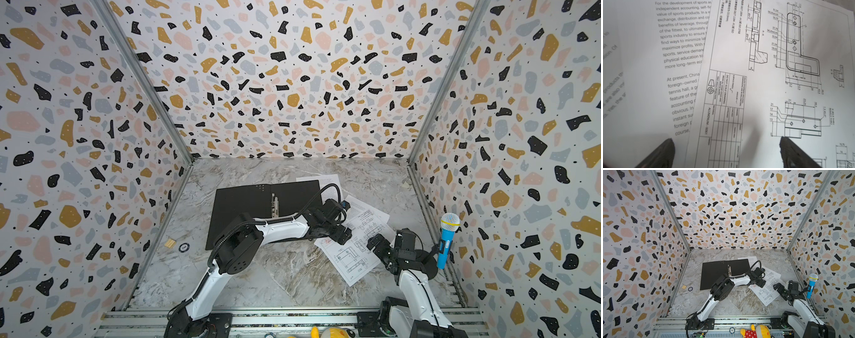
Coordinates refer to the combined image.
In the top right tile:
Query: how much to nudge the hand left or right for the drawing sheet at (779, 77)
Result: 6.0 cm to the right
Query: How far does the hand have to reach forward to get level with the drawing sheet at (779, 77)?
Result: 5.5 cm
